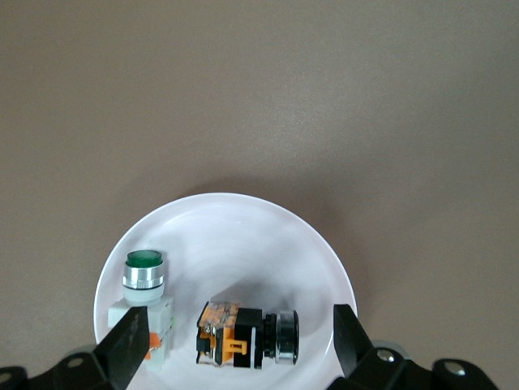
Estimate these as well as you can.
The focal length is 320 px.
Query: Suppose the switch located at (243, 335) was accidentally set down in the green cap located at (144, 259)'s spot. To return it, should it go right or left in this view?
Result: right
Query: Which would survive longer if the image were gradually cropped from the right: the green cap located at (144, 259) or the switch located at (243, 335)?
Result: the green cap
